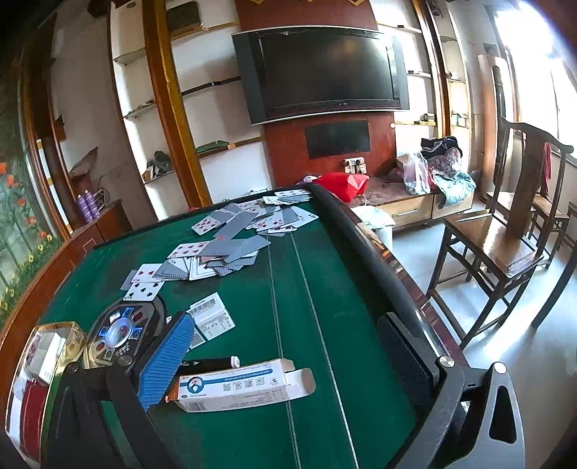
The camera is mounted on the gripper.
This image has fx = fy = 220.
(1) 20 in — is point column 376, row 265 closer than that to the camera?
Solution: Yes.
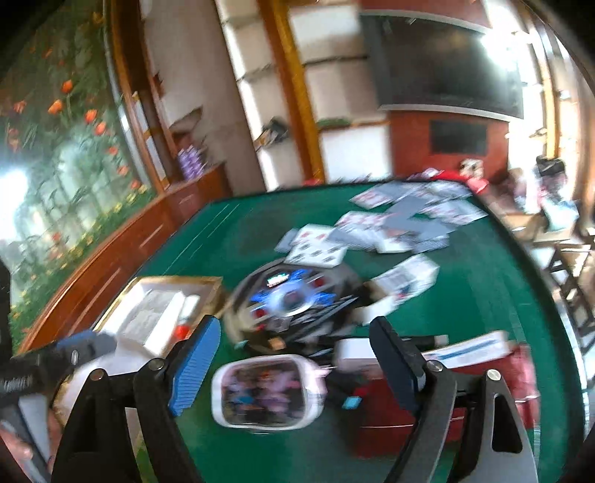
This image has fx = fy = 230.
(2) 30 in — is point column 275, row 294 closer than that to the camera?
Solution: Yes.
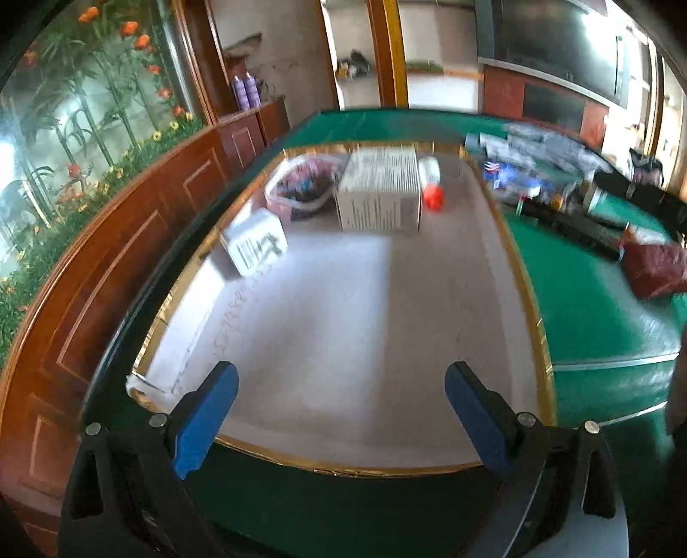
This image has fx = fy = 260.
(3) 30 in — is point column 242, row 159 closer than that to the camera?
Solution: No.
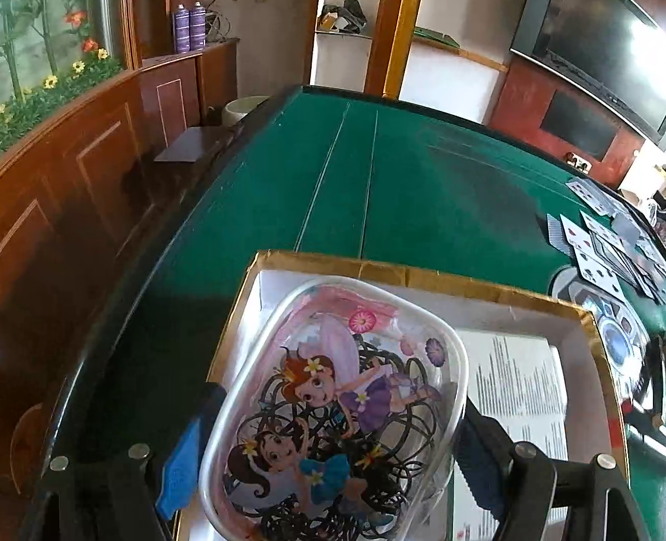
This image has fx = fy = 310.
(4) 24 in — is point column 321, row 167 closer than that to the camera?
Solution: Yes.
